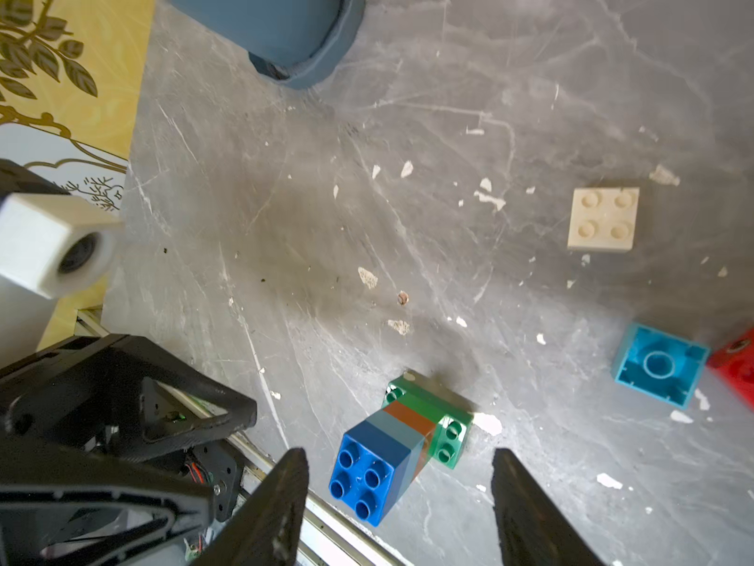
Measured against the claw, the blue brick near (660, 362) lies right.
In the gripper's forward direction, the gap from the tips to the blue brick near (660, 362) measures 73 millimetres.
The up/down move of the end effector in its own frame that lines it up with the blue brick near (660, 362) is 22 millimetres down.
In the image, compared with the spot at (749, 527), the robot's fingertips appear higher.
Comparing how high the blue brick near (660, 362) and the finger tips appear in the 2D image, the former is higher.
